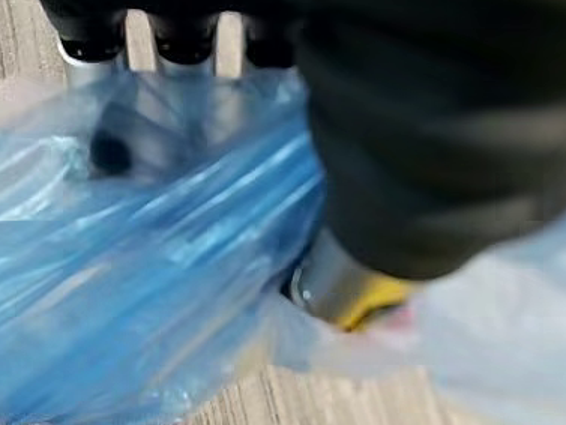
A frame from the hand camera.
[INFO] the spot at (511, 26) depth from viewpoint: 4.9 centimeters
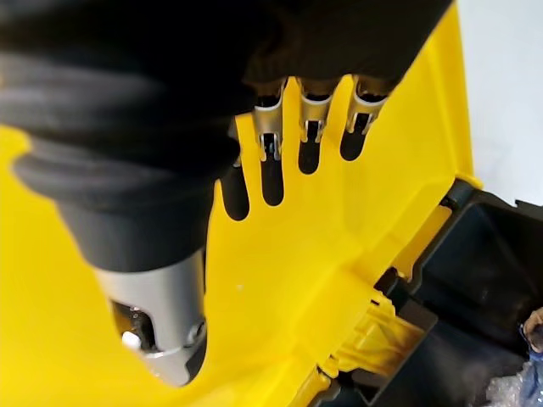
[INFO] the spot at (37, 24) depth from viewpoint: 4.0 centimeters
